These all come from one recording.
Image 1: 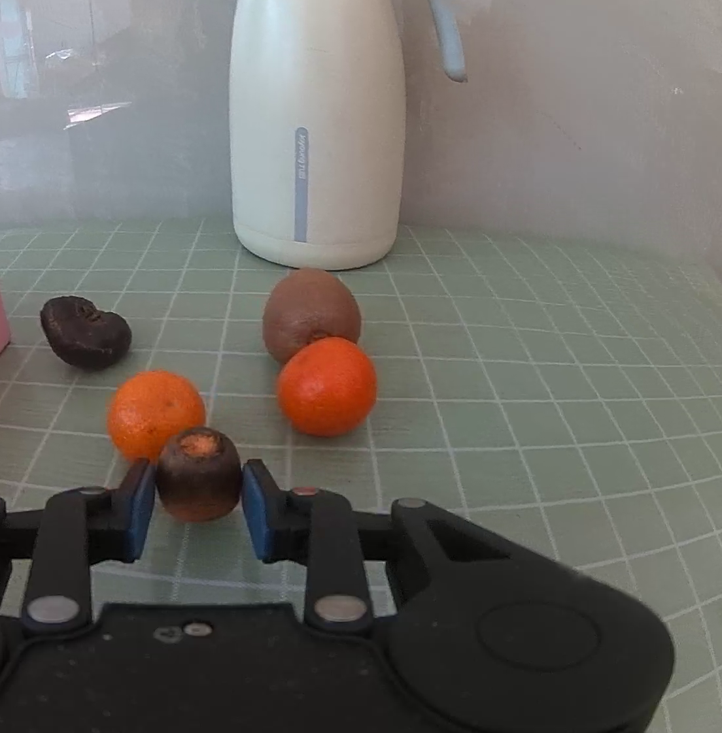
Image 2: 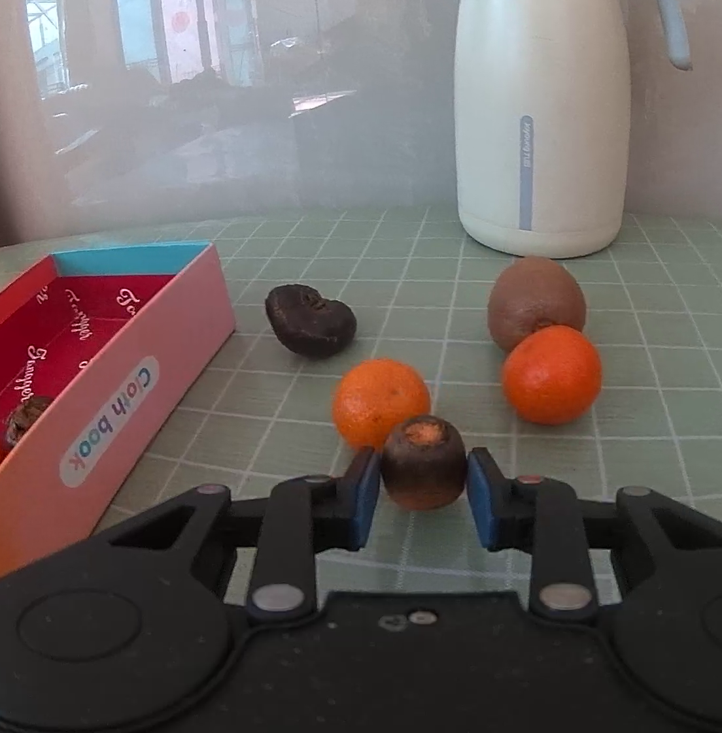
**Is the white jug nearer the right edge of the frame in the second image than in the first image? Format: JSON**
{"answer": "yes"}

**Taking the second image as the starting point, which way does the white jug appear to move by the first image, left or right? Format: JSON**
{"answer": "left"}

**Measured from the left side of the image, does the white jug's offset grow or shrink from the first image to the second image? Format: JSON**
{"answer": "grow"}

